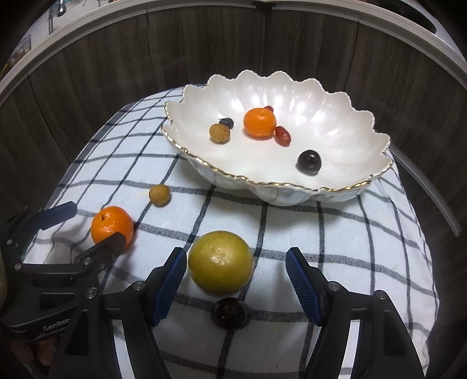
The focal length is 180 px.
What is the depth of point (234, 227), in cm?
16.8
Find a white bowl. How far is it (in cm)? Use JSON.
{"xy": [336, 192], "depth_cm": 11.7}
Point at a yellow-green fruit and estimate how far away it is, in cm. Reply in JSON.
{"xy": [220, 261], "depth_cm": 10.7}
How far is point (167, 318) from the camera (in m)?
0.115
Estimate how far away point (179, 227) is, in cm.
16.7
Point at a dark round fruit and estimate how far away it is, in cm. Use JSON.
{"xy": [231, 313], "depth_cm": 10.2}
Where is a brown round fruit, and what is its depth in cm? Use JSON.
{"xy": [219, 133], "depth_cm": 21.8}
